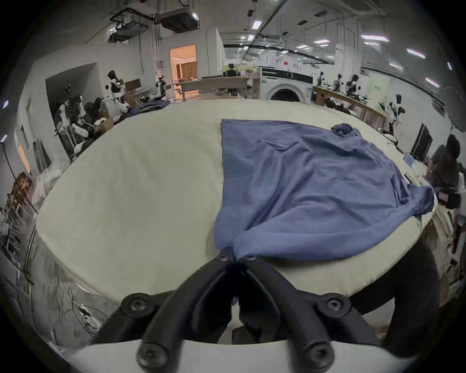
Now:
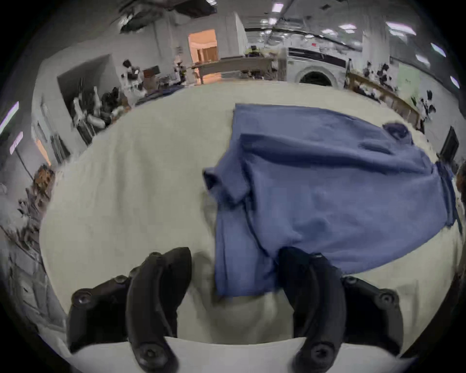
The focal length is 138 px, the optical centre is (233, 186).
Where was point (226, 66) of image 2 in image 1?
[207, 84]
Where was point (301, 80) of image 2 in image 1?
[272, 97]
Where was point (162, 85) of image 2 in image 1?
[144, 99]
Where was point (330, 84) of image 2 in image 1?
[298, 99]
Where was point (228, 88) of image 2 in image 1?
[211, 107]
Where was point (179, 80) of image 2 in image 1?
[159, 95]
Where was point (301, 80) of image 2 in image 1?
[272, 96]
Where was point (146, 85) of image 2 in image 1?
[127, 98]
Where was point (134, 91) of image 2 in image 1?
[117, 103]
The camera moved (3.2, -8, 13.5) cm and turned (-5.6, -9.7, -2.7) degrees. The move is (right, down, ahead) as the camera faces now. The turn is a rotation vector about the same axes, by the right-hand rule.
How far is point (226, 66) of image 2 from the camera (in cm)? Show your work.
Same point in image 1: (207, 84)
Lens distortion: too large to triangulate
Depth by eye ≈ 95.5 cm
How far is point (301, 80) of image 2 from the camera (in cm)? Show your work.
Same point in image 1: (272, 96)
Lens distortion: too large to triangulate
Depth by eye ≈ 88.6 cm
